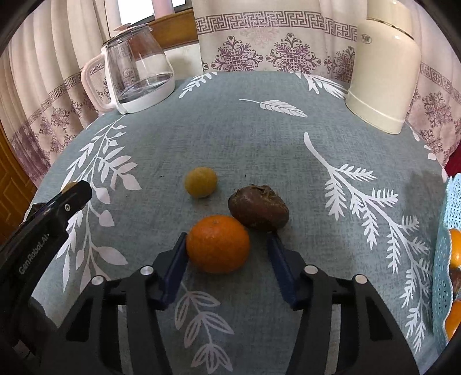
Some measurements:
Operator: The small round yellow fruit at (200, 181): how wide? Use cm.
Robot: 3 centimeters
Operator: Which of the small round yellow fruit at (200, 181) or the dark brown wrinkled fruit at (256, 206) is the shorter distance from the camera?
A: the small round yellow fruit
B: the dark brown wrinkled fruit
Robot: B
